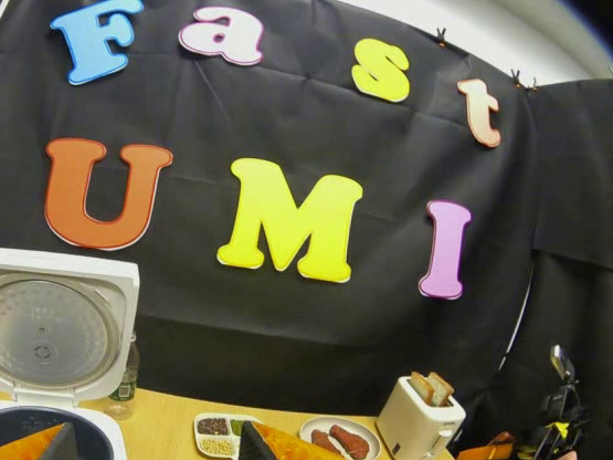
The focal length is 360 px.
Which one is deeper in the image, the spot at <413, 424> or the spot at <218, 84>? Probably the spot at <218, 84>.
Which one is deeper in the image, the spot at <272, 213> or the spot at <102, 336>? Probably the spot at <272, 213>.
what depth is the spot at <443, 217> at Around 35.7 in.
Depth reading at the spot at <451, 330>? Around 35.2 in.
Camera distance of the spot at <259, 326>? About 31.4 in from the camera.
